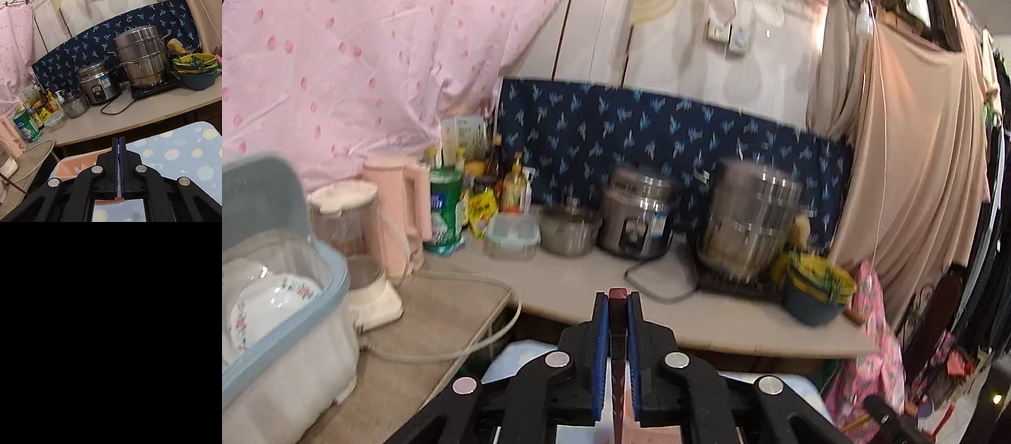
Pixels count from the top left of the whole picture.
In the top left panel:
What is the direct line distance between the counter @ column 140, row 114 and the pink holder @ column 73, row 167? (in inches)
15.1

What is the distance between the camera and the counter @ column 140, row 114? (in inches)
24.3

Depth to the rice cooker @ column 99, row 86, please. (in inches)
32.8

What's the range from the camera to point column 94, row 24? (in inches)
38.9

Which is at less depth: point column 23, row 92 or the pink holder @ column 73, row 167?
pink holder @ column 73, row 167

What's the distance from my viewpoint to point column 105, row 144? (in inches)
26.2

